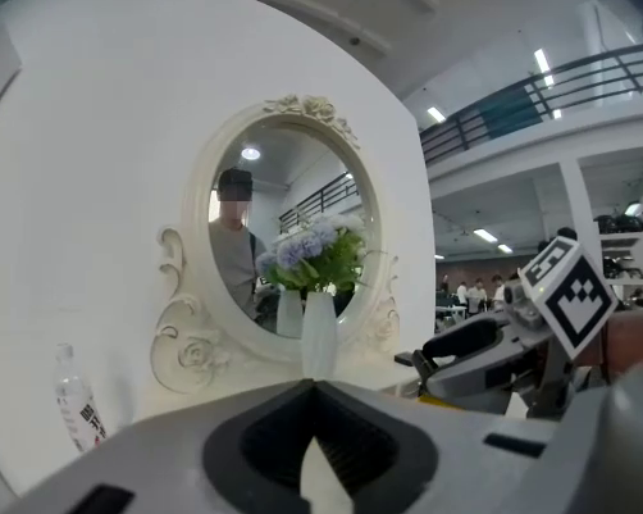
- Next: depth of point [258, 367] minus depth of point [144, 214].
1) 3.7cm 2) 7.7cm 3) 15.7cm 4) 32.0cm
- 2)
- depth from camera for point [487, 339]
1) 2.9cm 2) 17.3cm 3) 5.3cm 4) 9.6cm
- 2)
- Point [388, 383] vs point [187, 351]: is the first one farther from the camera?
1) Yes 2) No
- 1)
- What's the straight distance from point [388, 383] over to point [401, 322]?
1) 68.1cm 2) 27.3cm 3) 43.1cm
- 2)
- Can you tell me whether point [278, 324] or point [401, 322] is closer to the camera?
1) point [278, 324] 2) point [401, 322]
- 1)
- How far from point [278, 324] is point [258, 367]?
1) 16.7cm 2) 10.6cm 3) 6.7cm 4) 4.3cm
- 2)
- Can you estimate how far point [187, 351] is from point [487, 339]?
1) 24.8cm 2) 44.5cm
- 2)
